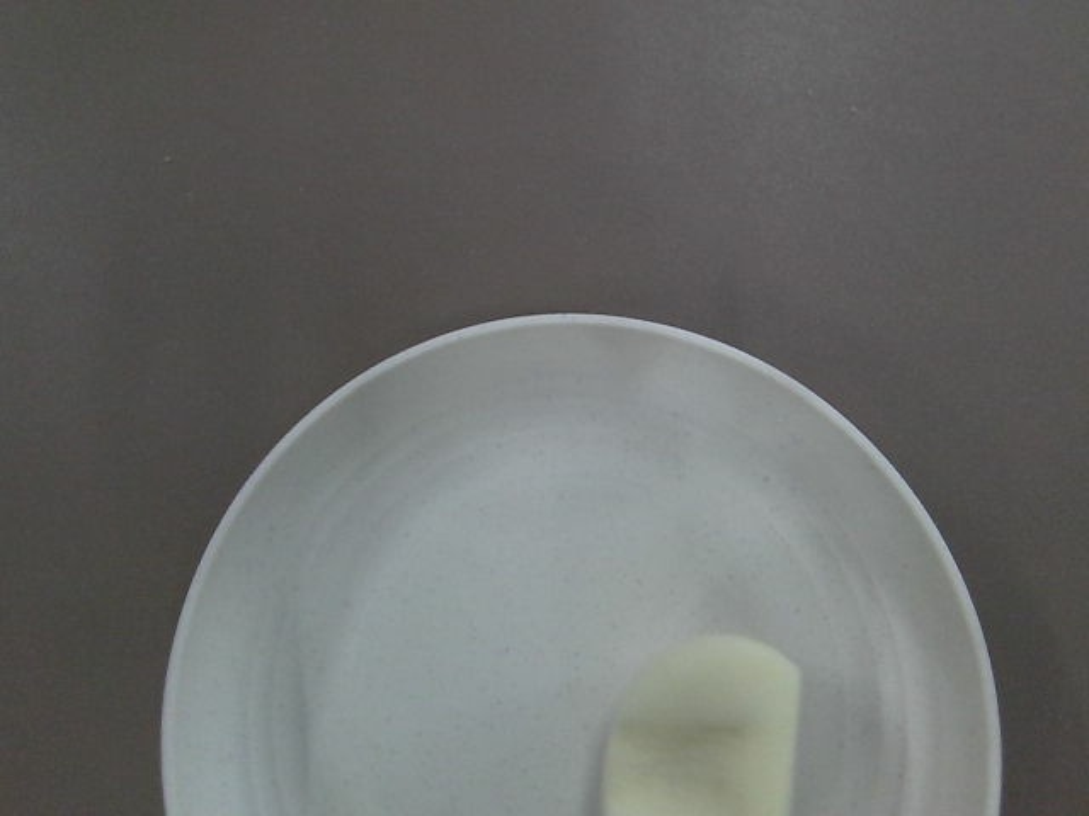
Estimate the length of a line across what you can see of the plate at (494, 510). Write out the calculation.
Physical size ≈ 18.6 cm
Edge pixels: (199, 565), (955, 565)
Size in the image = 955 - 199 = 756 px
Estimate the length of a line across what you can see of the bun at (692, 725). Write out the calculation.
Physical size ≈ 4.8 cm
Edge pixels: (611, 725), (798, 725)
Size in the image = 798 - 611 = 187 px
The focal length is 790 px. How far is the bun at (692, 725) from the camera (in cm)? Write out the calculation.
Depth = focal length · physical size / size in the image = 790 · 4.8 / 187 = 20.3 cm
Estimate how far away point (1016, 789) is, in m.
0.20
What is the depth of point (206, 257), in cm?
25.1
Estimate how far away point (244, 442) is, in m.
0.24
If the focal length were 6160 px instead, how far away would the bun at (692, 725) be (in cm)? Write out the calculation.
Depth = focal length · physical size / size in the image = 6160 · 4.8 / 187 = 158.1 cm
